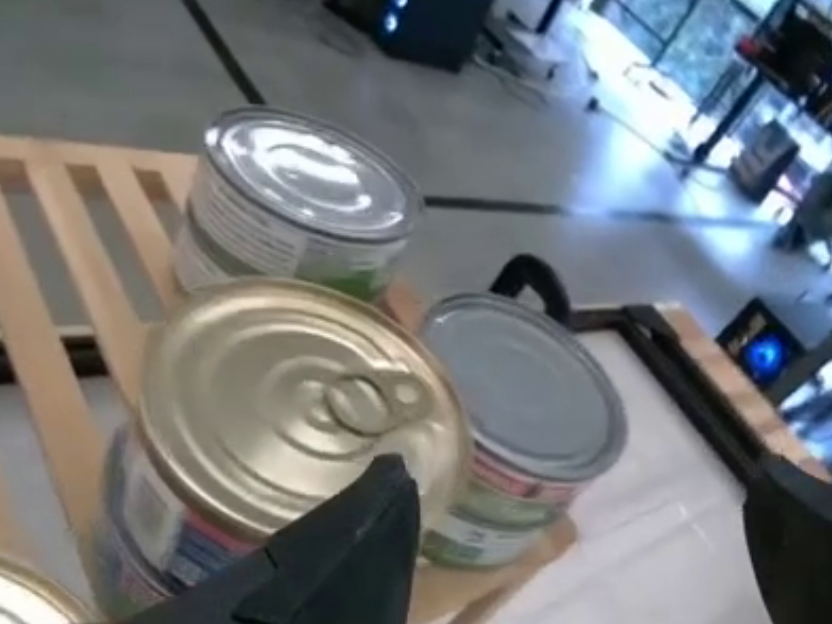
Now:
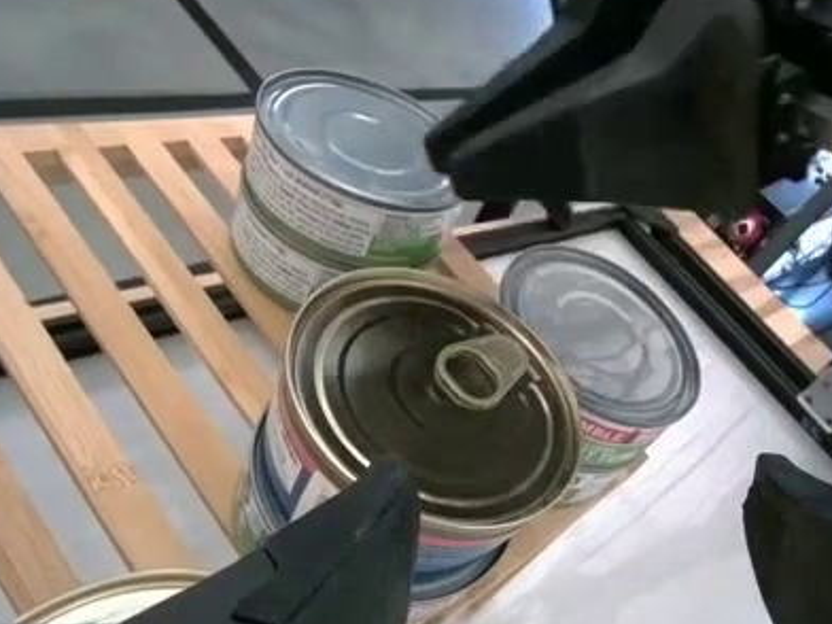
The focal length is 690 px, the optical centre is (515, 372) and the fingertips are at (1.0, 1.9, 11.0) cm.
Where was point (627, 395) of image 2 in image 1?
[540, 446]
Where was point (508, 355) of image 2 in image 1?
[403, 380]
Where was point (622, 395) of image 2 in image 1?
[535, 445]
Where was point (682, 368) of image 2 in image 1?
[608, 425]
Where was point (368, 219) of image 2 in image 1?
[292, 241]
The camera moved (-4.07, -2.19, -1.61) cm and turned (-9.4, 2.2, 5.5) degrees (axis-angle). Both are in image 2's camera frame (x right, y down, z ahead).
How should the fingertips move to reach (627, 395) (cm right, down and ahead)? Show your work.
Match in image 1: (540, 446)
Lens distortion: small
With the camera's turn undone = (540, 446) rotated by (9.4, -2.2, -5.5) degrees = (515, 331)
Disparity in x = 515 − 627 = -112 px
Pixels from centre = 515 − 515 = 0 px
Depth = (focal length × move right − pixels from centre × move ahead) / disparity = (690 × (-4.07) − 0 × (-1.61)) / (-112) = (-2808.3 − 0) / (-112) = -2808.3 / (-112) = 25.1 cm
Right of the camera = (x − centre x) × depth / focal length = (627 − 515) × 25.1 / 690 = 4.1 cm
Down from the camera = (y − centre y) × depth / focal length = (395 − 372) × 25.1 / 690 = 0.8 cm
From the fingertips = (right, down, depth) − fingertips = (4.1, 0.8, 25.1) − (1.0, 1.9, 11.0) = (3.1, -1.1, 14.1) cm
Between the fingers? no
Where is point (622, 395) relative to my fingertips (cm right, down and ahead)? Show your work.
Match in image 1: (535, 445)
Lens distortion: small
With the camera's turn undone = (535, 445) rotated by (9.4, -2.2, -5.5) degrees = (510, 331)
Disparity in x = 510 − 622 = -112 px
Pixels from centre = 510 − 515 = -5 px
Depth = (focal length × move right − pixels from centre × move ahead) / disparity = (690 × (-4.07) − (-5) × (-1.61)) / (-112) = (-2808.3 − 8.05) / (-112) = -2816.35 / (-112) = 25.1 cm
Right of the camera = (x − centre x) × depth / focal length = (622 − 515) × 25.1 / 690 = 3.9 cm
Down from the camera = (y − centre y) × depth / focal length = (395 − 372) × 25.1 / 690 = 0.8 cm
From the fingertips = (right, down, depth) − fingertips = (3.9, 0.8, 25.1) − (1.0, 1.9, 11.0) = (2.9, -1.1, 14.1) cm
Between the fingers? no
